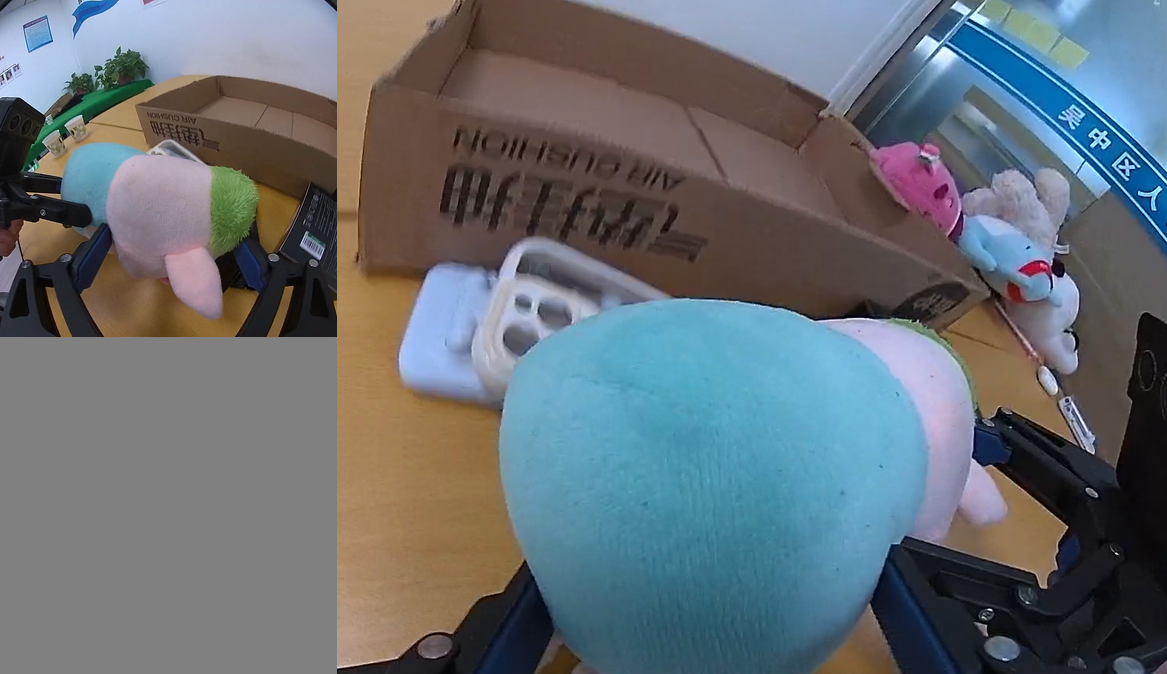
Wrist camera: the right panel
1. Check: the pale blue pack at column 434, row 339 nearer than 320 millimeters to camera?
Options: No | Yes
Yes
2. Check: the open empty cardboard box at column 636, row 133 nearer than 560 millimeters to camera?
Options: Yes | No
Yes
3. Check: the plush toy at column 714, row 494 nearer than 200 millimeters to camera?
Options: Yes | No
Yes
